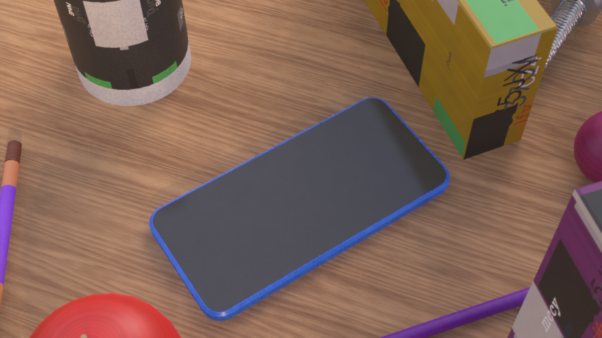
Estimate the distance between the camera and the phone @ 296,206. Answer in a sentence.

The phone @ 296,206 sits 47.6 cm from the camera.

Please report the distance between the lens and the spot at 364,183. Answer in a sentence.

From the viewpoint of this photo, the spot at 364,183 is 48.4 cm away.

Can you tell how far the spot at 78,334 is from the camera? Answer in a sentence.

The camera is separated from the spot at 78,334 by 37.0 cm.

